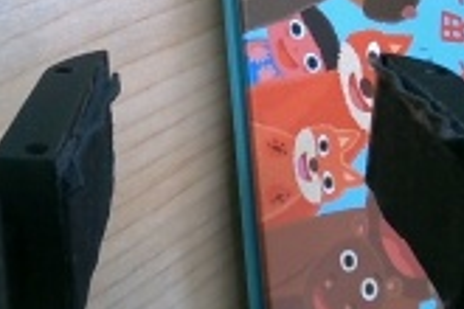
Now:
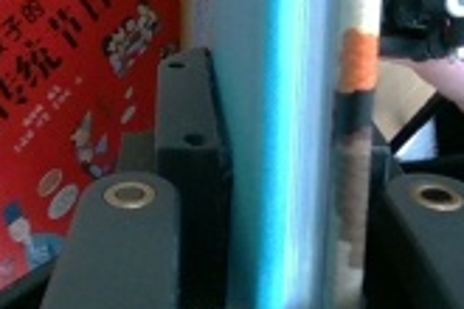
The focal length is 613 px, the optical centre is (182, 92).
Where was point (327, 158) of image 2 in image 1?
moved
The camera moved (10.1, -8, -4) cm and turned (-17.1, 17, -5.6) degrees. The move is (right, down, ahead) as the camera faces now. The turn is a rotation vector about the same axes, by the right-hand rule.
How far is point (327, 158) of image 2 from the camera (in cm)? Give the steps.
Same point in image 1: it moved, so can't triangulate
Depth ≈ 6.4 cm
